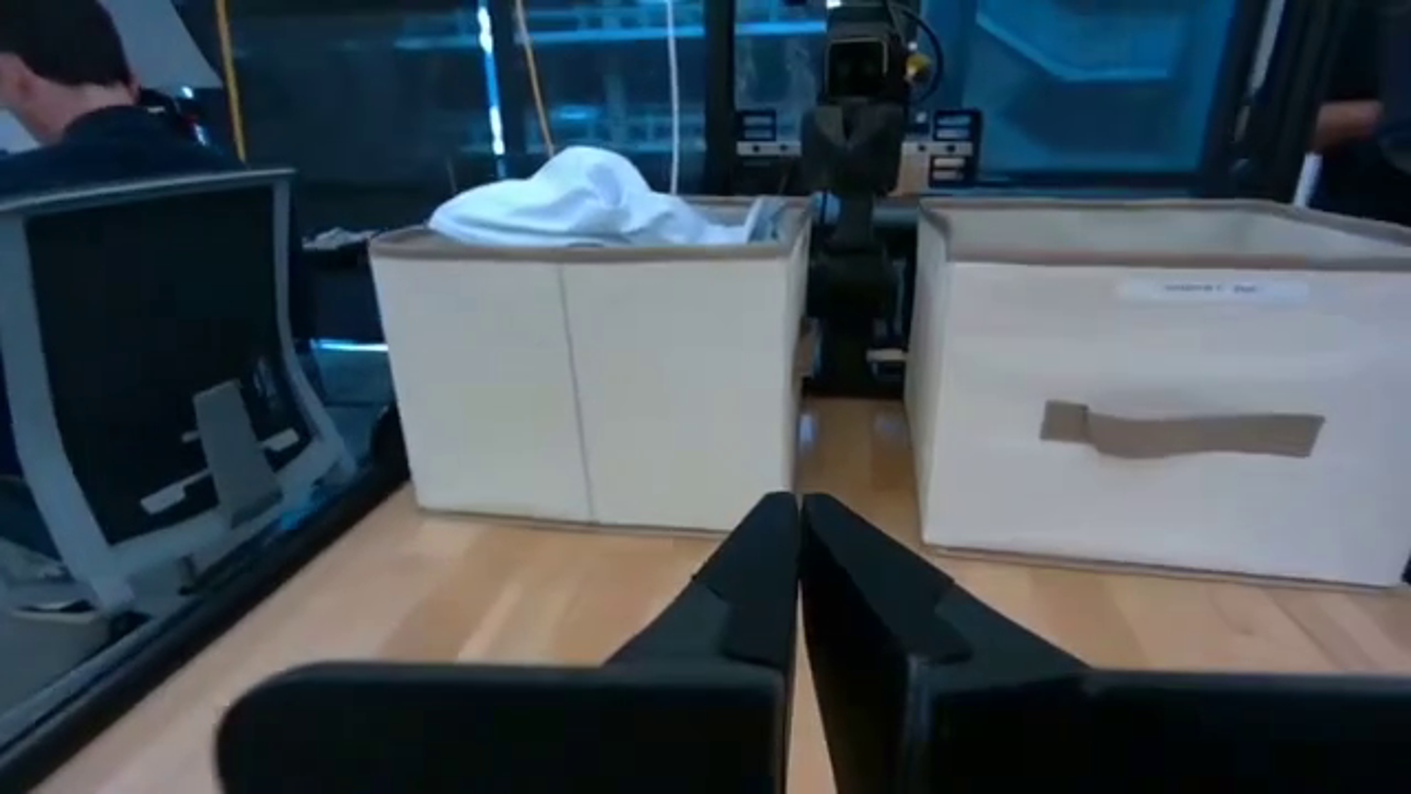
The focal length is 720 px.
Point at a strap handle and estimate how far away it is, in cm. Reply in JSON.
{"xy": [1180, 431], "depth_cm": 42.3}
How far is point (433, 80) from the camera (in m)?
3.012
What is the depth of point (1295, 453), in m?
0.419
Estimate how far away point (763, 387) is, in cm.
45.3
